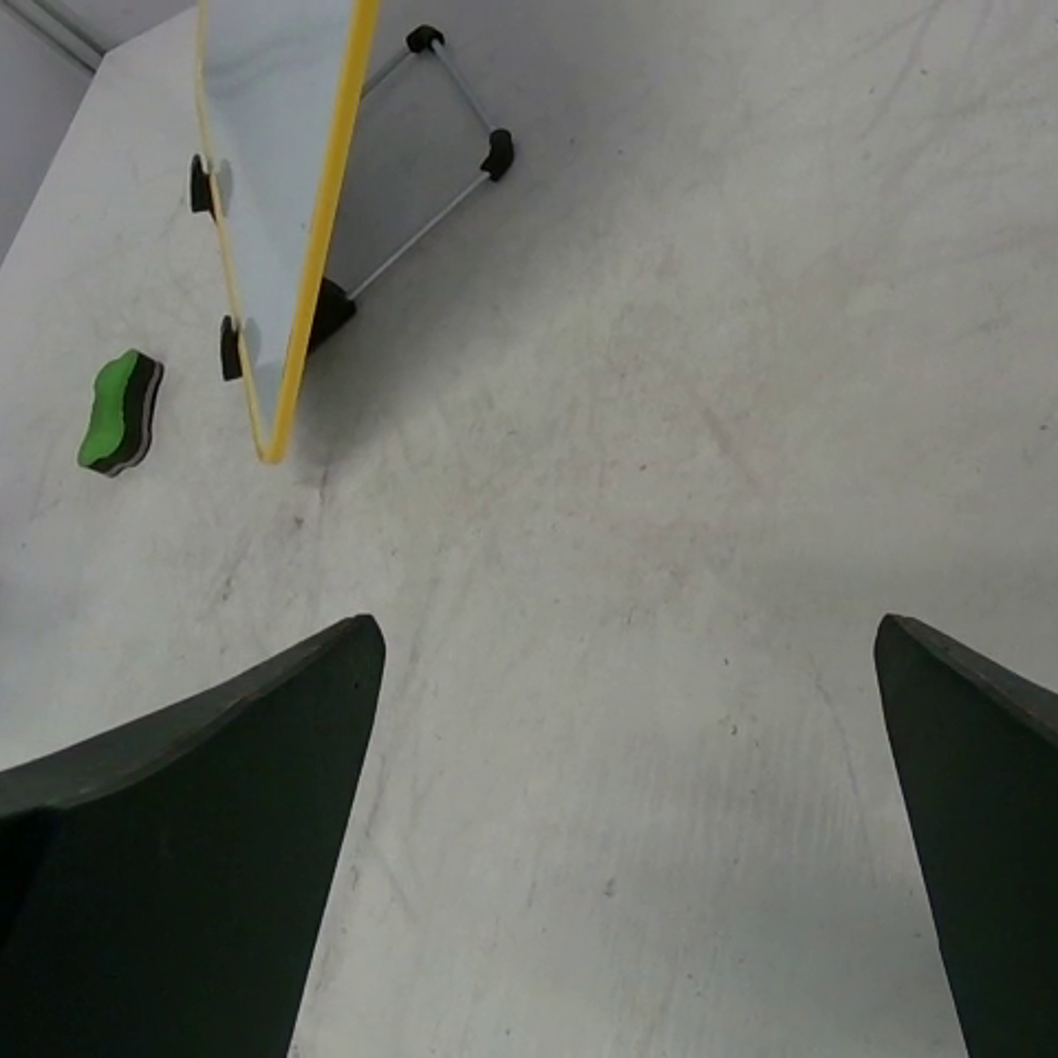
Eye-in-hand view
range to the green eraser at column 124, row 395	48.5 cm
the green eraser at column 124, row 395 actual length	7.5 cm
